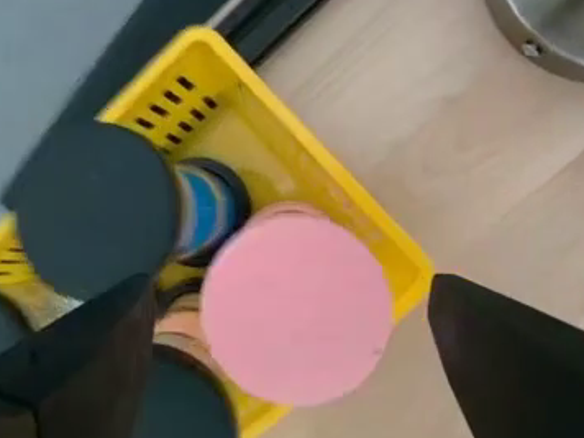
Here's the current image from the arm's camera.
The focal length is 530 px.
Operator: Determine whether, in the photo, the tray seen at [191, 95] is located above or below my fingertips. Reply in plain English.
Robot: In the photo, the tray seen at [191, 95] is above the fingertips.
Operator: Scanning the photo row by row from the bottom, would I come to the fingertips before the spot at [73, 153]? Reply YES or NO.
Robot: YES.
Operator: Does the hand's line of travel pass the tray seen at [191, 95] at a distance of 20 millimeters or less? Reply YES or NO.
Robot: NO
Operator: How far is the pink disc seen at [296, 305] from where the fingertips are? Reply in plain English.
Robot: Something like 37 millimeters.
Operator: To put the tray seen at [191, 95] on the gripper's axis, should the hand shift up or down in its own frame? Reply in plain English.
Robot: You'd move up.
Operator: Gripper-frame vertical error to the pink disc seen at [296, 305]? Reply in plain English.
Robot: Shift 22 millimeters down.
